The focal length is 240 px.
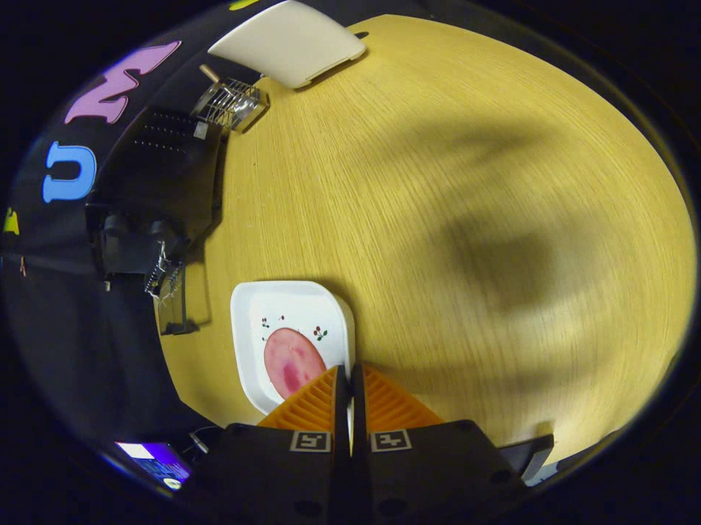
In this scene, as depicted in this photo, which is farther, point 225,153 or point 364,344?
point 225,153

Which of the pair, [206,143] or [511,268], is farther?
[206,143]

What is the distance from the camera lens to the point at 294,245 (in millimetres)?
194

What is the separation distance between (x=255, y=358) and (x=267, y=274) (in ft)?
0.339

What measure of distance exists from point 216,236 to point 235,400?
28.4 cm

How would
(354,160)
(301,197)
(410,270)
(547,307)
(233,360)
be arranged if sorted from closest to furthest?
1. (547,307)
2. (410,270)
3. (354,160)
4. (301,197)
5. (233,360)

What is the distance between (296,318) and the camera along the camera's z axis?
0.608ft

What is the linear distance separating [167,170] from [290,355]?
292 millimetres

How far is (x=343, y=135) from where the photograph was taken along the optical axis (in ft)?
0.559

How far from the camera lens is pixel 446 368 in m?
0.121

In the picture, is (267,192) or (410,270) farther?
(267,192)

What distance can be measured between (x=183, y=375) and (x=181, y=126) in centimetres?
63.2

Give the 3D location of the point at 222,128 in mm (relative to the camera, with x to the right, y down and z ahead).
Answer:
(-223, -271, 309)

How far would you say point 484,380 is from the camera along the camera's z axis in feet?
0.348

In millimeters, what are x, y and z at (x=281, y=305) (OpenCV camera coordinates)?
(-59, 42, 196)

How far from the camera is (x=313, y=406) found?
0.092 meters

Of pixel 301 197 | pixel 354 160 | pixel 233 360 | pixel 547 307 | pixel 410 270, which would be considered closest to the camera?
pixel 547 307

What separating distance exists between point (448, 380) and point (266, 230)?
0.685 feet

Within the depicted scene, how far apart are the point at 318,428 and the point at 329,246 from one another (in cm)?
13.5

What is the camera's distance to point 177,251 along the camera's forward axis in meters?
0.275

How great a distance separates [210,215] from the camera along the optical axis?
0.891 feet

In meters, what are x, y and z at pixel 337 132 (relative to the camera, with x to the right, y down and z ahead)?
(-0.011, -0.126, 0.174)

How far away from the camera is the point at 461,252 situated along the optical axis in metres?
0.121
